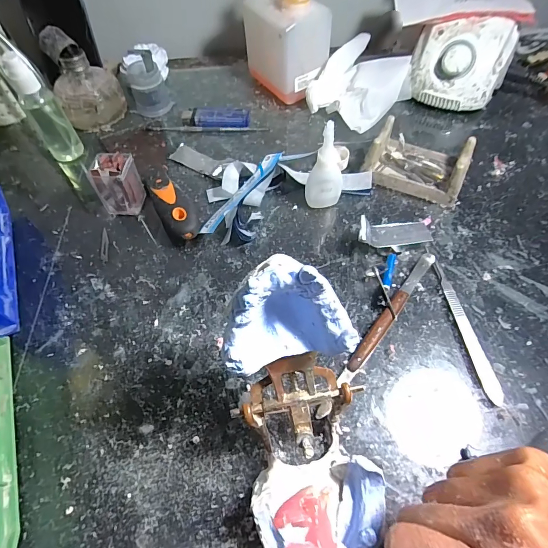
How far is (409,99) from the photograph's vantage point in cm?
44.5

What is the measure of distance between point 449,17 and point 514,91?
0.435 ft

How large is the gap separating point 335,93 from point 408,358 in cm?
32.9

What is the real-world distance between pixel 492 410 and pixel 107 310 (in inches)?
12.18

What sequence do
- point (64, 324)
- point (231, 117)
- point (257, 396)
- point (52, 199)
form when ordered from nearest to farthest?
point (257, 396), point (64, 324), point (52, 199), point (231, 117)

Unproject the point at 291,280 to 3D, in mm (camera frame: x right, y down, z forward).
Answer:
(8, 3, 167)

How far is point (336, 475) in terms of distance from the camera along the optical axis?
220 mm

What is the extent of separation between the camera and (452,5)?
0.405 m

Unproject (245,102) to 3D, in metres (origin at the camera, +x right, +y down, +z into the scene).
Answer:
(-0.036, -0.220, 0.458)

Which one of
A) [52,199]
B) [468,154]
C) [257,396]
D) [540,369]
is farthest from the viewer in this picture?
[52,199]

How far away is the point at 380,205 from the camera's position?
36.0cm

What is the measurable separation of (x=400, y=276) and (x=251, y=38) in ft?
1.126

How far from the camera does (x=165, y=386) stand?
0.270 m

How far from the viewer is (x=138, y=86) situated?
423 mm

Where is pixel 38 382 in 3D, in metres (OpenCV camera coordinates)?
(-0.182, 0.084, 0.275)

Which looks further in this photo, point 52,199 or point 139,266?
point 52,199

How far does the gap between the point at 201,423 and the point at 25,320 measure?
0.588 ft

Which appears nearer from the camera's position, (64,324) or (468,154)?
(64,324)

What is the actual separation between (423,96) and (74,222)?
1.389 feet

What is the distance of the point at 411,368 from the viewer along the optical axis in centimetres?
27.1

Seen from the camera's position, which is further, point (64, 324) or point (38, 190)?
point (38, 190)

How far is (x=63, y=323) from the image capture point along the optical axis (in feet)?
0.989

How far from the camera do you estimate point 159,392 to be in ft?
0.878
